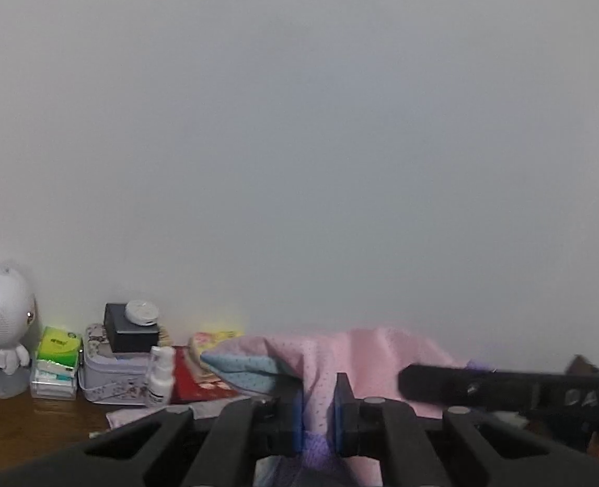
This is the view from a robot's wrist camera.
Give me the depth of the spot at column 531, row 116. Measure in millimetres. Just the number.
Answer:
571
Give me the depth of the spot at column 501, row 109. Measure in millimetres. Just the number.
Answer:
541
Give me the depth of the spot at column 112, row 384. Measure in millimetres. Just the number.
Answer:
367
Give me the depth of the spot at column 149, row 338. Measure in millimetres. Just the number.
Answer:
394
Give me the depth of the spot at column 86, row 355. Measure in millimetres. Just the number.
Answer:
362
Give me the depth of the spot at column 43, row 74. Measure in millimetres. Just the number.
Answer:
294
